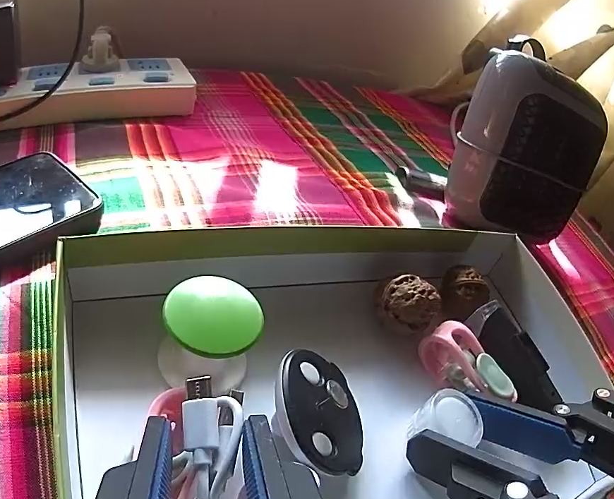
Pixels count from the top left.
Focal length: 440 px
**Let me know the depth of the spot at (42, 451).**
112 mm

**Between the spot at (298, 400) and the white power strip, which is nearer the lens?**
the spot at (298, 400)

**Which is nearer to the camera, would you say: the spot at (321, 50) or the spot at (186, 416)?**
the spot at (186, 416)

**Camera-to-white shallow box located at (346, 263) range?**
202 mm

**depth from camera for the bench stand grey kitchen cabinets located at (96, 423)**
not found

